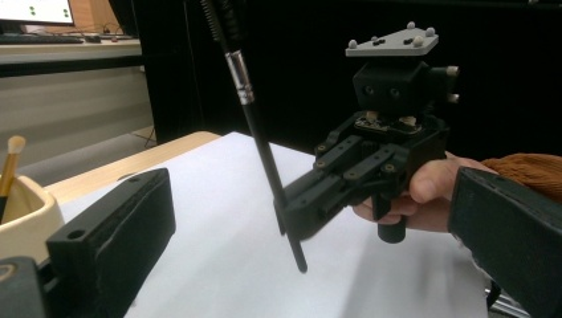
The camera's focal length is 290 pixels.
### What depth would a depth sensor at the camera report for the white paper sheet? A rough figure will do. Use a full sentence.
The distance between the lens and the white paper sheet is 319 millimetres.

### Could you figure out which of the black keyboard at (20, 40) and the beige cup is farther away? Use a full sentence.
Between the beige cup and the black keyboard at (20, 40), the one that lies farther from the camera is the black keyboard.

